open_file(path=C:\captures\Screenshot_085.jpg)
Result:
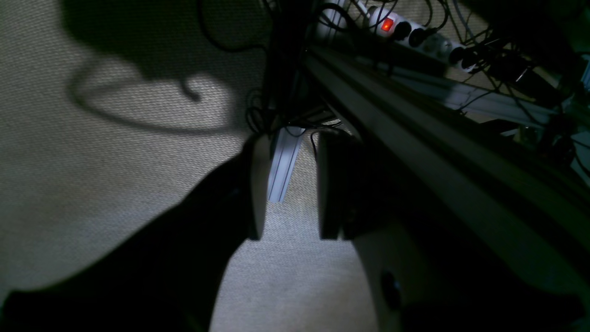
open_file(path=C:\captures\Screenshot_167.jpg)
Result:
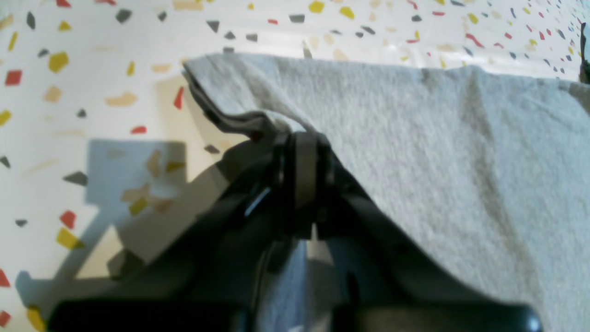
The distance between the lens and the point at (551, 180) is 7in.
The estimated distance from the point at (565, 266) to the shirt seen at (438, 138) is 5in.
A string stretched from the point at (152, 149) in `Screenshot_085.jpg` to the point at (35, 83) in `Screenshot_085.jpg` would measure 8in.
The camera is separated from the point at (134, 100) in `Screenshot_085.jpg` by 18in.
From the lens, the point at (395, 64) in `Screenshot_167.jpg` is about 7in away.
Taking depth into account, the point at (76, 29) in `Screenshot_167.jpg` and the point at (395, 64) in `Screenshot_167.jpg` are 8in apart.
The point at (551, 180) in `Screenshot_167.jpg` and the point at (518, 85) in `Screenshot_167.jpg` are 3in apart.
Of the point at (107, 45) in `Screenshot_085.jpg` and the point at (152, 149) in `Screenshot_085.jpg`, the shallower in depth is the point at (107, 45) in `Screenshot_085.jpg`.
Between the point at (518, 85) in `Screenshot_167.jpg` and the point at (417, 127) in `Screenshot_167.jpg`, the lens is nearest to the point at (417, 127) in `Screenshot_167.jpg`.
